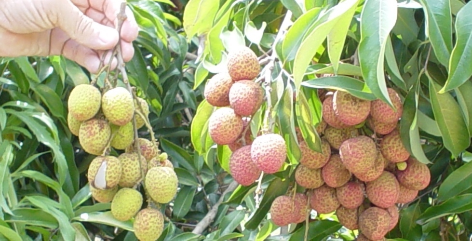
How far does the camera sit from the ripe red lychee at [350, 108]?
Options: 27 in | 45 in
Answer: 27 in
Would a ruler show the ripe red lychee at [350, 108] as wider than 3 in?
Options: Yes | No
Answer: No
